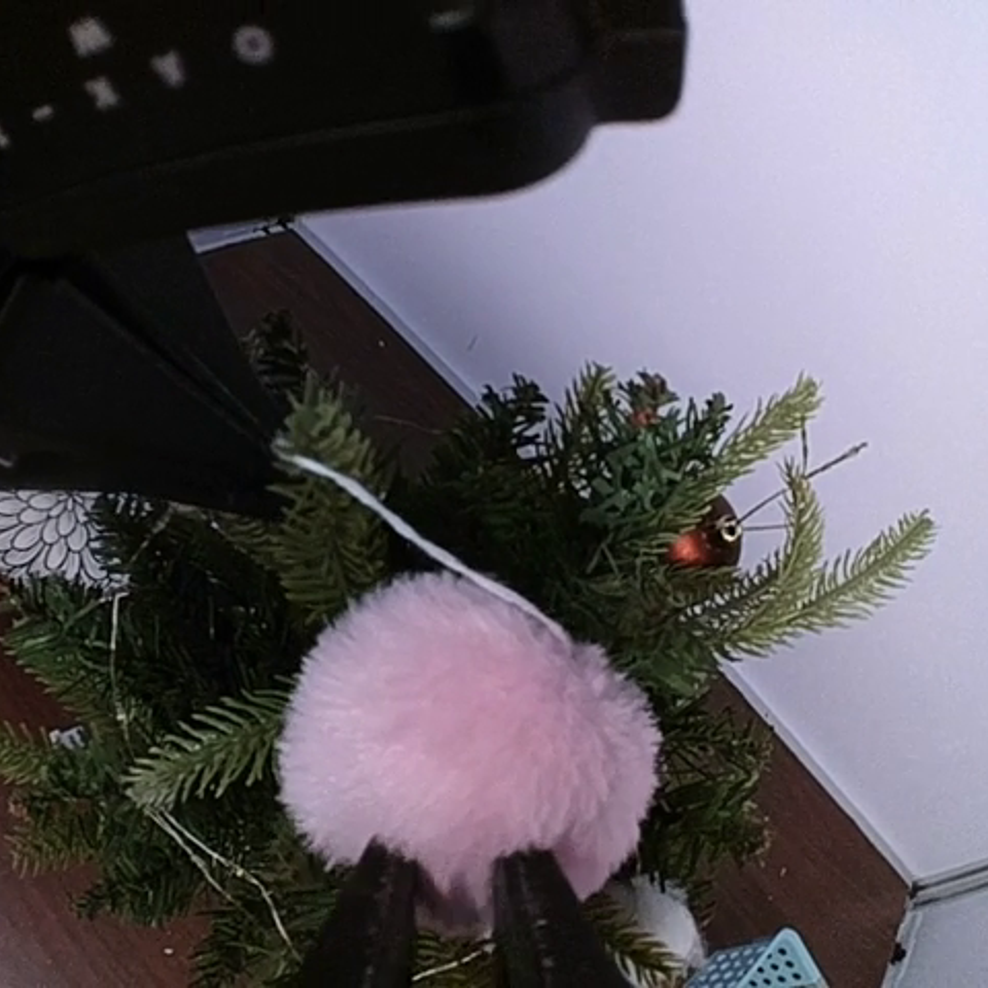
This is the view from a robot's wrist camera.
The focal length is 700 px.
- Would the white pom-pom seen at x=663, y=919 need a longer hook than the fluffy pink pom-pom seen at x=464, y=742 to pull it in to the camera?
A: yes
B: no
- A
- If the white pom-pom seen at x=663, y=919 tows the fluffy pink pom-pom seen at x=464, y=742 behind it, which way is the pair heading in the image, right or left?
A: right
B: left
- A
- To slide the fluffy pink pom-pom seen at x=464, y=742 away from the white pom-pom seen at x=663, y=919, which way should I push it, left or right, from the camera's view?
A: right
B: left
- B
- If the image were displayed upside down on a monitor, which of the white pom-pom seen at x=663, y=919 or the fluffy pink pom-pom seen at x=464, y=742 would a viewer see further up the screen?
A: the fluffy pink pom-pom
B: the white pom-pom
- B
